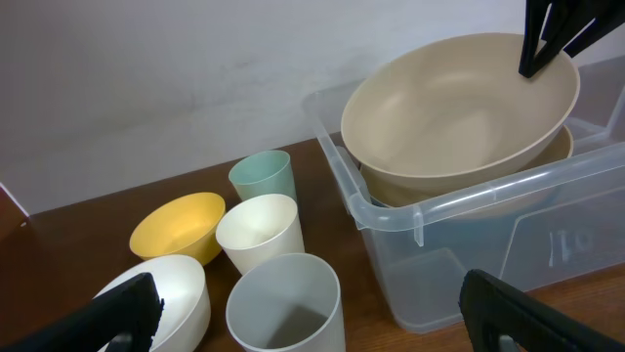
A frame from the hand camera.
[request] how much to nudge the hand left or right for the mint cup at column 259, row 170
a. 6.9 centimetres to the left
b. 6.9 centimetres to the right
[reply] a
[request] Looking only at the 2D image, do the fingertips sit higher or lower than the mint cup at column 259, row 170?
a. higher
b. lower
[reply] b
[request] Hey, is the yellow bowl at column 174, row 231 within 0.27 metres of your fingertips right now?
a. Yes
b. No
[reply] b
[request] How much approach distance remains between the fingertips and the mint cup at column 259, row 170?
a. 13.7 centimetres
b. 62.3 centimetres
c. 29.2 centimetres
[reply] c
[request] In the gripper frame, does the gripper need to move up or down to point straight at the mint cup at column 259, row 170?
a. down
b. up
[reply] a
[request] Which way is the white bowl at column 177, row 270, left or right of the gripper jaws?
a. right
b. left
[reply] b
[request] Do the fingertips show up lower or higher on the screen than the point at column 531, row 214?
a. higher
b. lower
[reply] b
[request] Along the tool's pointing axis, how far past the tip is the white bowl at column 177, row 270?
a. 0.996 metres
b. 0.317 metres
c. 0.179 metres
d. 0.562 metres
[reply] c
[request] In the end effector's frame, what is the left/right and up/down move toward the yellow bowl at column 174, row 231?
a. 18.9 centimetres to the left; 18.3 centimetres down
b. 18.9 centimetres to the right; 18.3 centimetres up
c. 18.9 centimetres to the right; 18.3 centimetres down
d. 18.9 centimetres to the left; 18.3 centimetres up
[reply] a
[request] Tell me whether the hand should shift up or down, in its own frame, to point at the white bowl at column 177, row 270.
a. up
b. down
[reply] b
